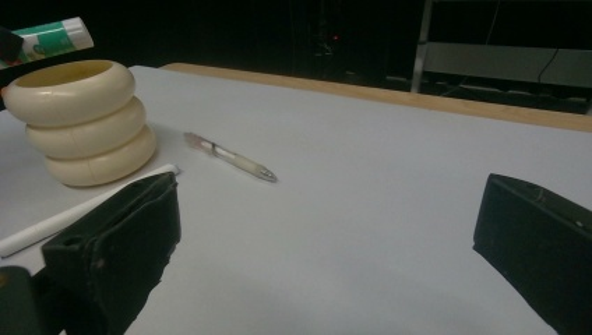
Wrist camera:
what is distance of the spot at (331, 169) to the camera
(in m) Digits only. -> 0.292
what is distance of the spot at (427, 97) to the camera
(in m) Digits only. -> 0.462
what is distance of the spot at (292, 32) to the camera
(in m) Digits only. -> 1.517
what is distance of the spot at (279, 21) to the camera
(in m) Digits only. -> 1.510
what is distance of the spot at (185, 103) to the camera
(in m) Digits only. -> 0.454
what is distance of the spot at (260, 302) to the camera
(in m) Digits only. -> 0.185
